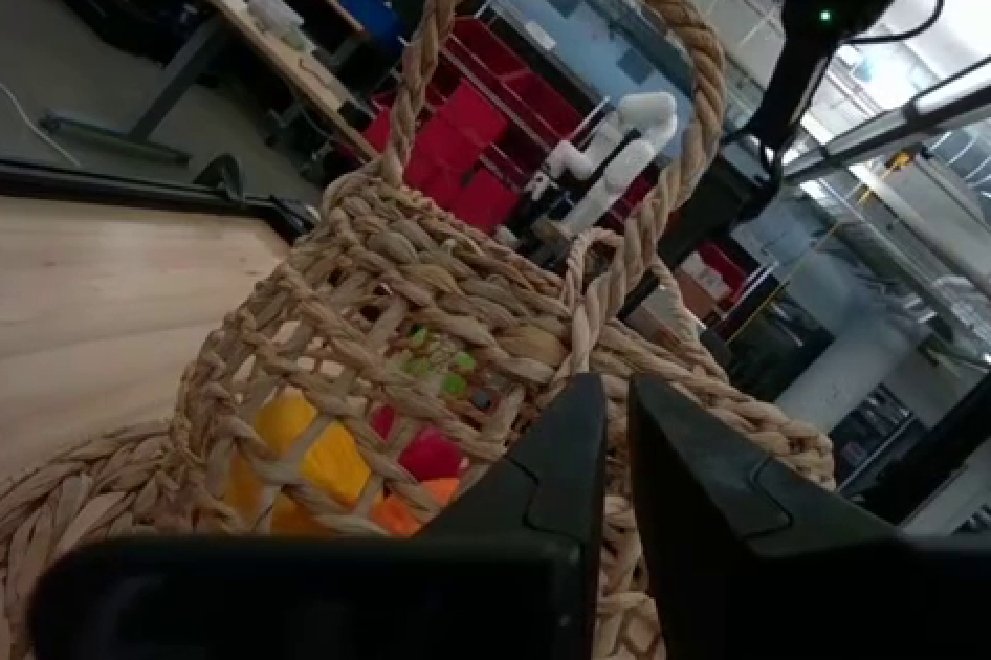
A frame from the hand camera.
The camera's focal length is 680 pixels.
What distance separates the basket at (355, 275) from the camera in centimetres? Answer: 22.4 cm
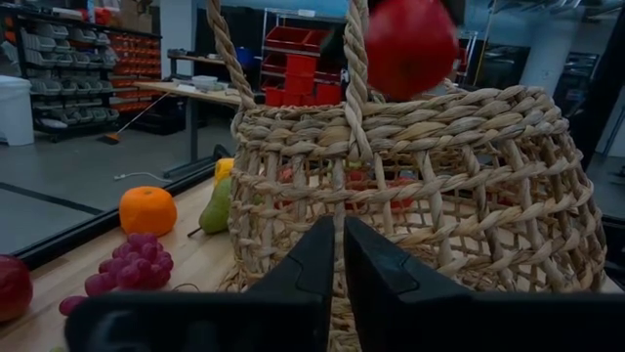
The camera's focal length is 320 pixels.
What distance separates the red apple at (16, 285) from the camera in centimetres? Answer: 28.2 cm
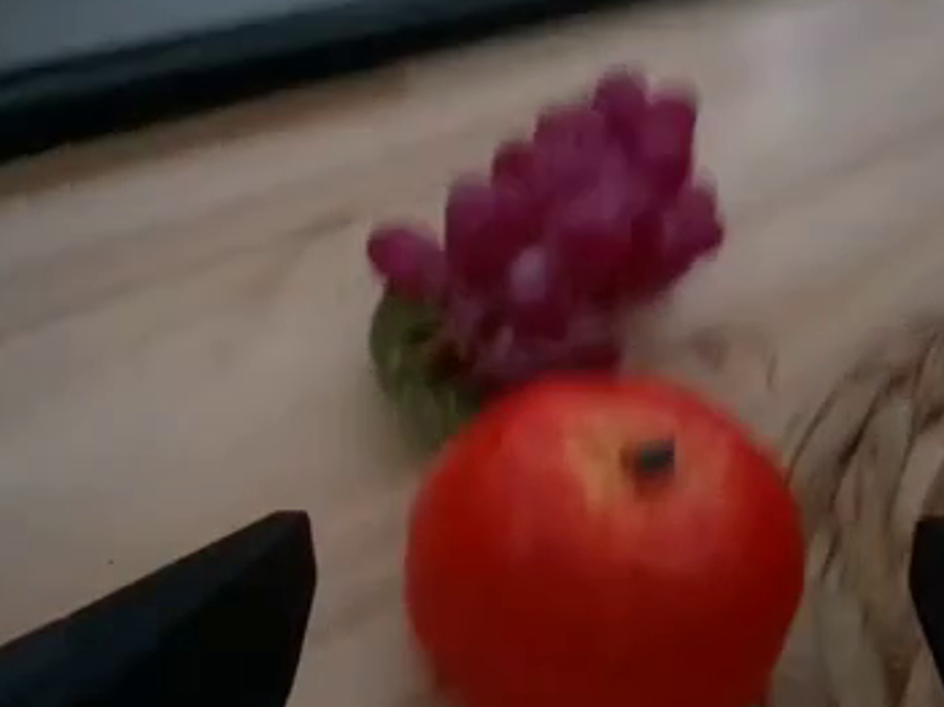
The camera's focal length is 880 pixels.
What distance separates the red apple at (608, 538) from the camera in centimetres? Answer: 14.1 cm
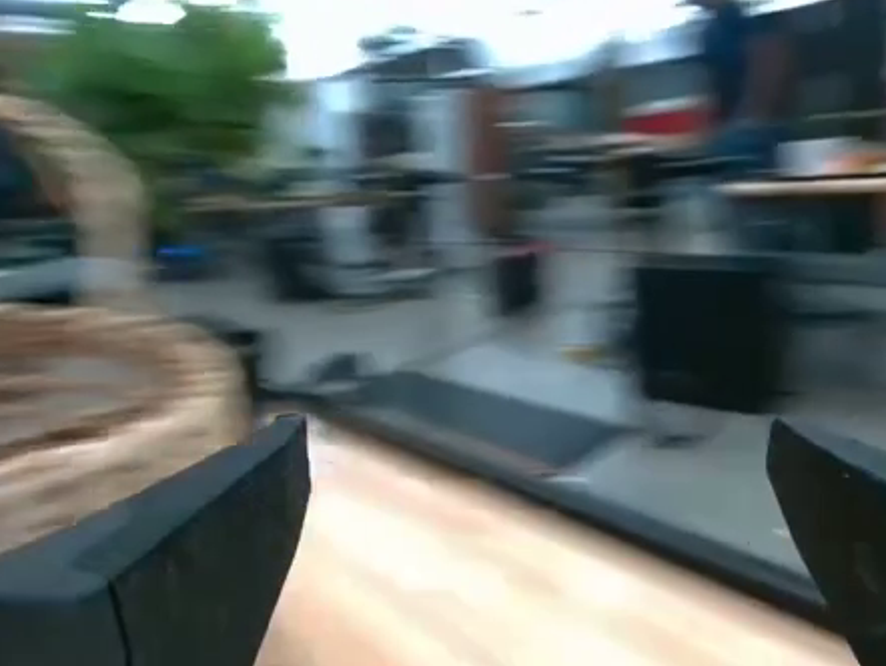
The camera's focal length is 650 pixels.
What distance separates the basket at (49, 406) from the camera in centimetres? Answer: 36.1 cm
